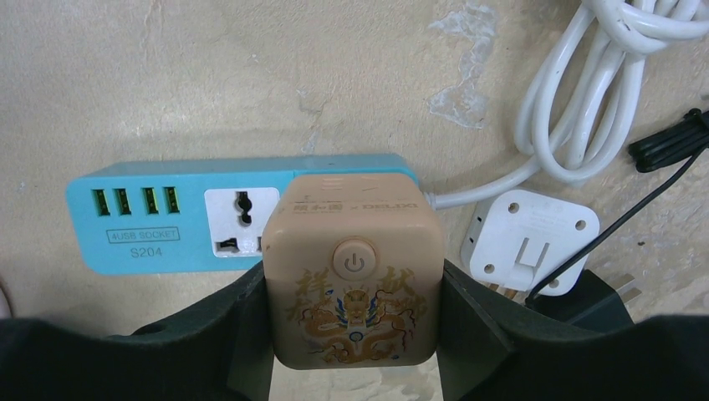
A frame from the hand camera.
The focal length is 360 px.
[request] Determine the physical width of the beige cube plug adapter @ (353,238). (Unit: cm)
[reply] 5.4 cm, roughly.
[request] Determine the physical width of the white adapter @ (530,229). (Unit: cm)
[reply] 5.8 cm, roughly.
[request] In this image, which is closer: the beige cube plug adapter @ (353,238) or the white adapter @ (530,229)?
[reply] The beige cube plug adapter.
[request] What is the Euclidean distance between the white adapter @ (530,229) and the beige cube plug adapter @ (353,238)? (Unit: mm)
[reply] My estimate is 125 mm.
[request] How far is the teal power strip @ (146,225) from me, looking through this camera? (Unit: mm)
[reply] I'd estimate 165 mm.
